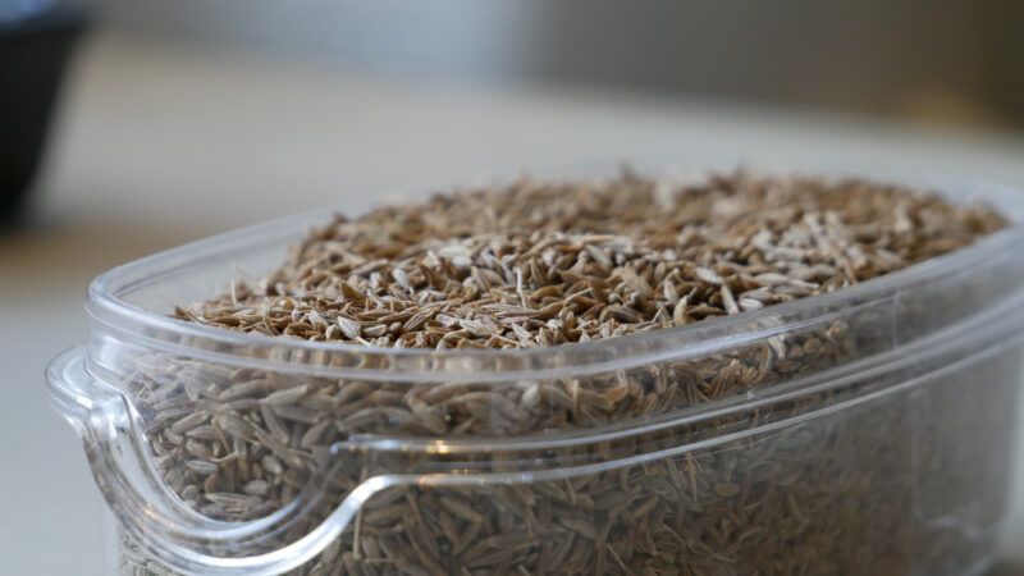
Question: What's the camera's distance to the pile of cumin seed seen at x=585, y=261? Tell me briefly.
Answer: Its depth is about 26.6 centimetres.

